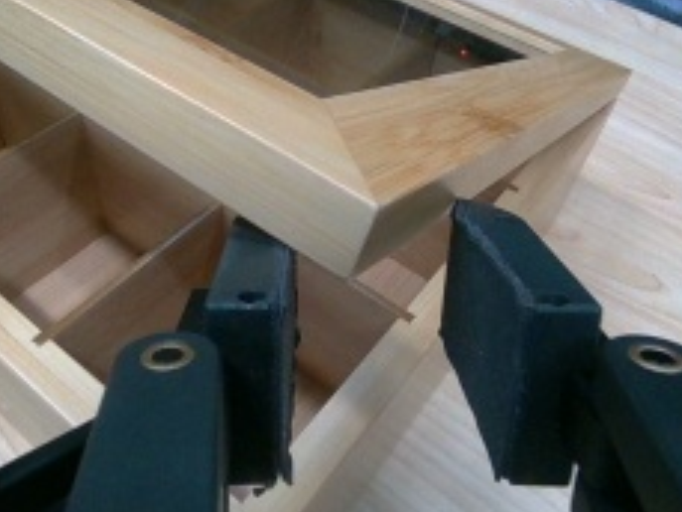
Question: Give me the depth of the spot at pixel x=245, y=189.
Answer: Approximately 3.6 inches

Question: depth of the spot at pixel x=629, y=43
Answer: Approximately 17.4 inches

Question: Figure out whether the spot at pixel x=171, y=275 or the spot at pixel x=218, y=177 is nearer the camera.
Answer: The spot at pixel x=218, y=177

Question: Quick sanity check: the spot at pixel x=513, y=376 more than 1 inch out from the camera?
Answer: Yep

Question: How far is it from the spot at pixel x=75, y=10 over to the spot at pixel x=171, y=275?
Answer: Approximately 4.0 inches

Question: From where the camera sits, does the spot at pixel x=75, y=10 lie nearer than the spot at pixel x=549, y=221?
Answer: Yep

